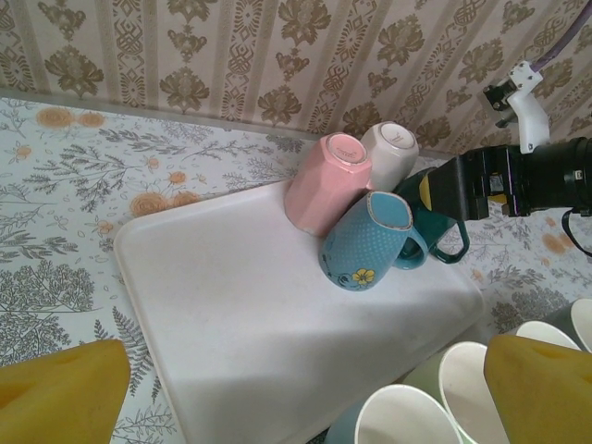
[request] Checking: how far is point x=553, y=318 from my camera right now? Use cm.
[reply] roughly 37 cm
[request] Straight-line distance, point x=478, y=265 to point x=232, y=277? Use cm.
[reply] roughly 35 cm
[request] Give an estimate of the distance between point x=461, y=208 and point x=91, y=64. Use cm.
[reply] roughly 49 cm
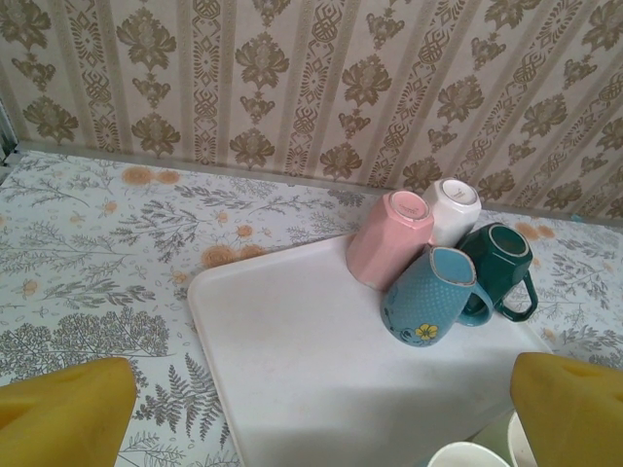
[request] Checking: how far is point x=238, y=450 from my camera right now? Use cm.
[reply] roughly 32 cm
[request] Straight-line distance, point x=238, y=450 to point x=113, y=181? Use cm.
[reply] roughly 38 cm
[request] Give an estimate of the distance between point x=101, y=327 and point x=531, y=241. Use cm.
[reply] roughly 62 cm
